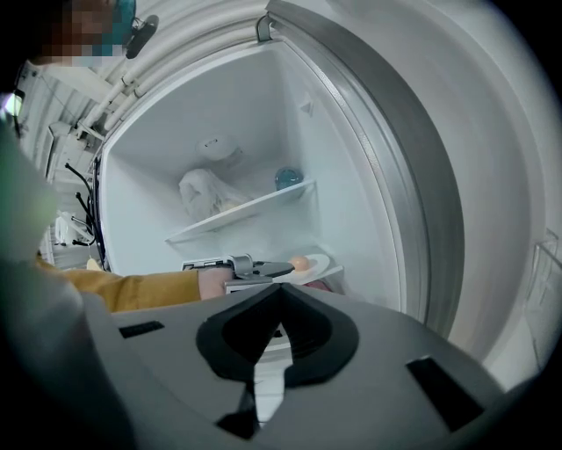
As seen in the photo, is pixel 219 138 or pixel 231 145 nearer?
pixel 219 138

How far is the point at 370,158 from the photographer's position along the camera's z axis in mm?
110

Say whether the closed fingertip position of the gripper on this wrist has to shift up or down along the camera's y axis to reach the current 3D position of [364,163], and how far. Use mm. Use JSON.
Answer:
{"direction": "up", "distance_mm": 115}

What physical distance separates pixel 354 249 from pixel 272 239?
38.2cm

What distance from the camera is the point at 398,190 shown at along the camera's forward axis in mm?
88

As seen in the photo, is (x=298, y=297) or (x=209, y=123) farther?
(x=209, y=123)

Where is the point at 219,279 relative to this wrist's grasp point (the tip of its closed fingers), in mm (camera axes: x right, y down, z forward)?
(-66, 13, 36)

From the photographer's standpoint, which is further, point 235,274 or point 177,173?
point 177,173

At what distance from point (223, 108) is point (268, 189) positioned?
1.100 ft

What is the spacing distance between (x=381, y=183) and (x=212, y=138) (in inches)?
14.84

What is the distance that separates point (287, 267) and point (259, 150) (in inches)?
15.70

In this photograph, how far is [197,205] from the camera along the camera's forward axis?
394 mm

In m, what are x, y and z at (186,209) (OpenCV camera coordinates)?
(-0.321, -0.044, 0.391)

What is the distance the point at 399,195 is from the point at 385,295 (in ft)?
0.491

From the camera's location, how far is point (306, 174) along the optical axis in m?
0.306

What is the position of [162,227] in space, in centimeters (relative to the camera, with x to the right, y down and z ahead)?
(-32.5, 1.2, 28.9)

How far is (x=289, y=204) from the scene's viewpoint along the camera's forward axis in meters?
0.543

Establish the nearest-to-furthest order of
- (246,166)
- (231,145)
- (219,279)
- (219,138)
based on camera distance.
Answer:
(219,279) → (219,138) → (231,145) → (246,166)

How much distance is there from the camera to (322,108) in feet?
0.445

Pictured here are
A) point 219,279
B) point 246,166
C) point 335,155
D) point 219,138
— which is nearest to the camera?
point 219,279

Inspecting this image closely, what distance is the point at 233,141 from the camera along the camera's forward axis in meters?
0.333

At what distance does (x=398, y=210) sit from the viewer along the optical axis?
0.096 m

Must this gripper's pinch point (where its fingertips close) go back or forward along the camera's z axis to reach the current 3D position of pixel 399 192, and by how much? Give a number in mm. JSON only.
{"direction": "back", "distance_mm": 19}

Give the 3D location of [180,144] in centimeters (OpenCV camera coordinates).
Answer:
(-25.5, -19.7, 25.8)

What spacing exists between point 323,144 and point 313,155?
48 millimetres

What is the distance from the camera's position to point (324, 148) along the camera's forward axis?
0.180 metres

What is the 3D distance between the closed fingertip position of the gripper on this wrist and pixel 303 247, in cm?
45.6
